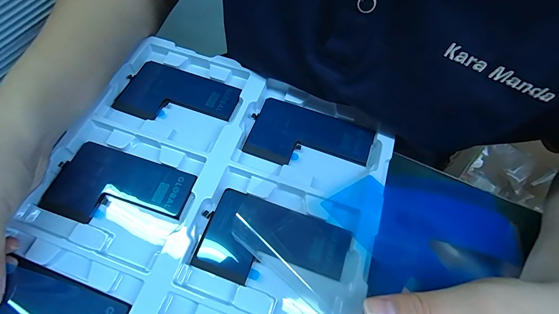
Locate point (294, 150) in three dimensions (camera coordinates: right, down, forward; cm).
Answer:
(1.3, -0.7, 26.2)

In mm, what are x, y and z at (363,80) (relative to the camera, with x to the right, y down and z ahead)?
(66, -60, 224)

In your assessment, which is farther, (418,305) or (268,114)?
(268,114)

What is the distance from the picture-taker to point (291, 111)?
277 mm

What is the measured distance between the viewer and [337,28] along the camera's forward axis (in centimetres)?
20.4

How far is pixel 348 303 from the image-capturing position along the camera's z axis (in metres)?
0.20

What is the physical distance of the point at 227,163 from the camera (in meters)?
0.24

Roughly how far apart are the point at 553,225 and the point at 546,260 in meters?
0.05

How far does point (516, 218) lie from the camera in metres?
0.25

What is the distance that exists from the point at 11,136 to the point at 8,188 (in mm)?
35

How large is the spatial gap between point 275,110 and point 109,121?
15.4cm

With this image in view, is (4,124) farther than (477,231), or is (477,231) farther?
(477,231)

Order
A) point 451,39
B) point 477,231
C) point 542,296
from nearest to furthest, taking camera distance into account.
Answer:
point 542,296 < point 451,39 < point 477,231

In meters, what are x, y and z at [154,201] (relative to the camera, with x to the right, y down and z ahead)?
(-0.102, 0.036, 0.233)

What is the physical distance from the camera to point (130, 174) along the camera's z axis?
24.4 centimetres

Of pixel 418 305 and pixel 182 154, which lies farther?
pixel 182 154

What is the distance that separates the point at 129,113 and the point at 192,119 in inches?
2.32

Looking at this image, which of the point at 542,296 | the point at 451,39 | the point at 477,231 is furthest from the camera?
the point at 477,231

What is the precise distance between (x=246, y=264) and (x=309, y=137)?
4.89 inches

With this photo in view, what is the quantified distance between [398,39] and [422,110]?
0.07 metres

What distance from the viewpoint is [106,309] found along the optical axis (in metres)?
0.20

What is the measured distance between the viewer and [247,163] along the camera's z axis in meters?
0.25

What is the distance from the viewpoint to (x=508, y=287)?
150mm
